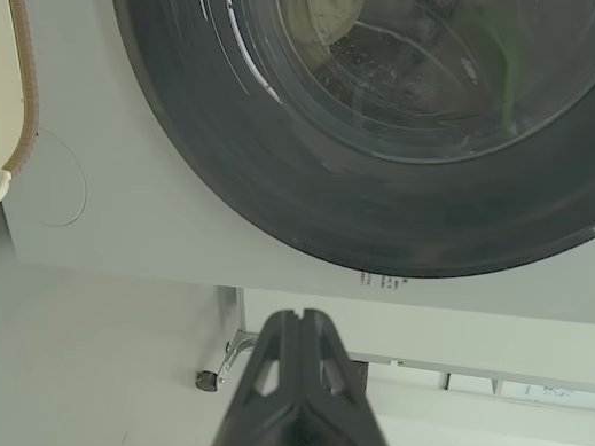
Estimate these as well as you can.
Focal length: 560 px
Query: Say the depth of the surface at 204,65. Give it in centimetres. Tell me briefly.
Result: Maybe 50.0 cm.
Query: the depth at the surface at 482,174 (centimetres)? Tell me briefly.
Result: The depth is 49.5 cm.
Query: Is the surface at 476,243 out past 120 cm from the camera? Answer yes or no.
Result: No
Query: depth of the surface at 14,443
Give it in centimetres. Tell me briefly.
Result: That's 74.3 cm.
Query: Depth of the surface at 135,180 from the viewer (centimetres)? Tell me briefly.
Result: The camera is 55.2 cm from the surface at 135,180.
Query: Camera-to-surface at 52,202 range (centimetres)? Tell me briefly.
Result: Around 57.6 cm.
